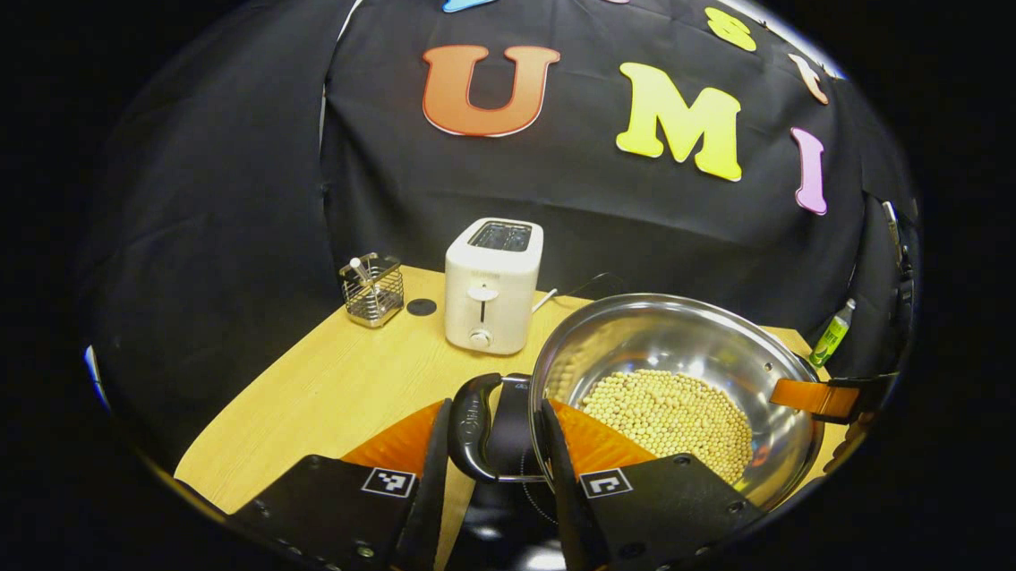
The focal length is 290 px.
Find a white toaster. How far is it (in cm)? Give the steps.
Position in the image: (492, 285)
Edges: (446, 280), (534, 291)
Span in pixels = √((534 - 446)² + (291 - 280)²) = 89 px
True span ≈ 11.6 cm
Depth = focal length × true span / span in pixels = 290 × 11.6 / 89 = 37.8 cm
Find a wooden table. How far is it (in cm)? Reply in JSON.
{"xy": [321, 394], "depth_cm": 27.3}
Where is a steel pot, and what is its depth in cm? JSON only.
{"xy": [696, 338], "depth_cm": 24.2}
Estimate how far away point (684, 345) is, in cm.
24.6
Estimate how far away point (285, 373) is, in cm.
27.9
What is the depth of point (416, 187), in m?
0.62
